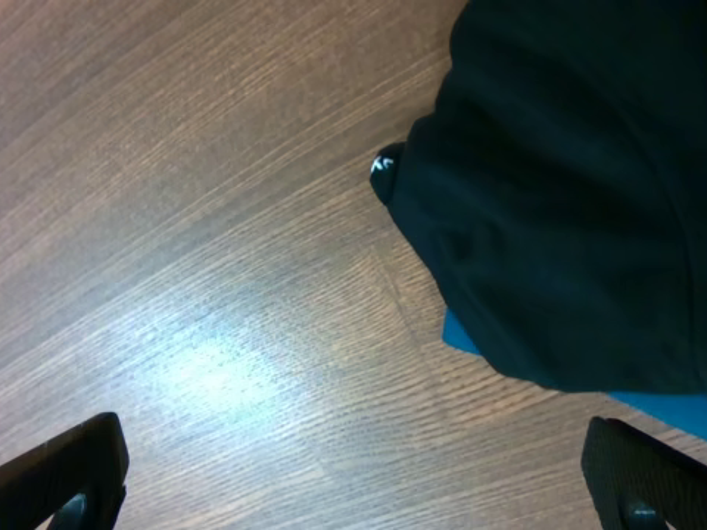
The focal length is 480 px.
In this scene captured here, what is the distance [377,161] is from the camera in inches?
8.28

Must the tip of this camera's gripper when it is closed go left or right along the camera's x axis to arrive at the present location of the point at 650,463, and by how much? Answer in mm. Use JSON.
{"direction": "right", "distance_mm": 45}

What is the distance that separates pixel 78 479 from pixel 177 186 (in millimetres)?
228

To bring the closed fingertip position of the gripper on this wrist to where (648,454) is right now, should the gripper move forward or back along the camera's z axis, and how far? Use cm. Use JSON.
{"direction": "back", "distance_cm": 2.0}

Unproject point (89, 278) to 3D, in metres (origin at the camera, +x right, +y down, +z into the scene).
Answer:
(-0.169, 0.009, 0.309)

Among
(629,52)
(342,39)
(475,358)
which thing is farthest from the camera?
(342,39)

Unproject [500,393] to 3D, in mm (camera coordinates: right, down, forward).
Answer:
(69, 61, 223)

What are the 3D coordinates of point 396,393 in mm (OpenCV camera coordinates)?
(22, 65, 240)

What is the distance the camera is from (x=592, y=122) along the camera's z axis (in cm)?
19.0

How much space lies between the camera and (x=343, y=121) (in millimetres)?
247

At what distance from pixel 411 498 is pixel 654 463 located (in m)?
0.187

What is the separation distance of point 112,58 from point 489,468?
32.0cm

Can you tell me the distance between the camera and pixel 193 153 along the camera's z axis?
0.279 m

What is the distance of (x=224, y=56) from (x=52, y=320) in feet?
0.679

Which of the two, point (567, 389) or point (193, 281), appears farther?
point (193, 281)

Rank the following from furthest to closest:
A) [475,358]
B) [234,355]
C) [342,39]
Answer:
[234,355] → [342,39] → [475,358]

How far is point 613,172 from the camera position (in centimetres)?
18.6

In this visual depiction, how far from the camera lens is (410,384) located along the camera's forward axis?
23.8cm

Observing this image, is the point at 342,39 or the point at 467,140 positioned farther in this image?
the point at 342,39

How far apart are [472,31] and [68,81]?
259mm

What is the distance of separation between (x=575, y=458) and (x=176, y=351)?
0.728ft

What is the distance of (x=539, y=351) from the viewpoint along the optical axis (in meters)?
0.196

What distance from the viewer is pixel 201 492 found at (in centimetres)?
28.2

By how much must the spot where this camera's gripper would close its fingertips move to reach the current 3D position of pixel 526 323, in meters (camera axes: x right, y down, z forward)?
(0.070, -0.010, 0.102)

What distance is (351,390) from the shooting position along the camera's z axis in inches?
9.79

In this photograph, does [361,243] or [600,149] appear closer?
[600,149]

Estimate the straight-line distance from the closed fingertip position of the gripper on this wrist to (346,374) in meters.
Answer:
0.156
